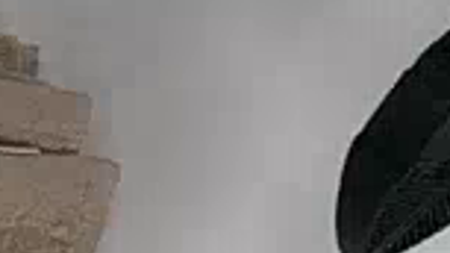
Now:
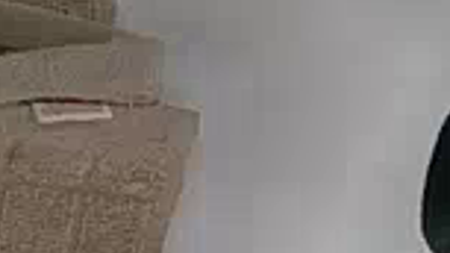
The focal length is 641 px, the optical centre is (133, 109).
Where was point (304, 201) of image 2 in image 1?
[216, 217]
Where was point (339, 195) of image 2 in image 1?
[248, 211]
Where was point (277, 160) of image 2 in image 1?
[191, 180]
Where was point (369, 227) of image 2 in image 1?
[276, 240]
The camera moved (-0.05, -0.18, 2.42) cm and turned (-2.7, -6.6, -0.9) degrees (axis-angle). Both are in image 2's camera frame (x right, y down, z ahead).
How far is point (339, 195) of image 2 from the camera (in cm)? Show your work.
Match in image 1: (248, 211)
Lens distortion: small
Without the rotation = (248, 211) rotated by (2.7, 6.6, 0.9) degrees = (324, 185)
Parallax in x = 324 - 339 = -15 px
Pixels from centre = 324 - 133 = 191 px
Depth = (focal length × move right - pixels from centre × move ahead) / parallax = (641 × (-0.05) - 191 × 2.42) / (-15) = (-32.05 - 462.22) / (-15) = -494.27 / (-15) = 33.0 cm
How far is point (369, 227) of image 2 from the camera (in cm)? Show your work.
Match in image 1: (276, 240)
Lens distortion: small
Without the rotation = (276, 240) rotated by (2.7, 6.6, 0.9) degrees = (352, 215)
Parallax in x = 352 - 369 = -17 px
Pixels from centre = 352 - 133 = 219 px
Depth = (focal length × move right - pixels from centre × move ahead) / parallax = (641 × (-0.05) - 219 × 2.42) / (-17) = (-32.05 - 529.98) / (-17) = -562.03 / (-17) = 33.1 cm
